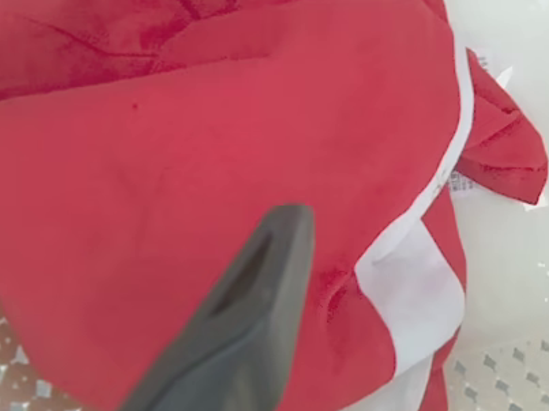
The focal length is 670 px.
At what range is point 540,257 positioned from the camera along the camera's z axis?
0.859 feet

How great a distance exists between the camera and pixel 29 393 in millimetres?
214

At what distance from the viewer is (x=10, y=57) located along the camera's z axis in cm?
19.7

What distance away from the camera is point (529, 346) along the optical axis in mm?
241

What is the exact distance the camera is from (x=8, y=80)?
197 mm

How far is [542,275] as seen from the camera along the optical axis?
10.28 inches

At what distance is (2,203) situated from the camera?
18.5 cm
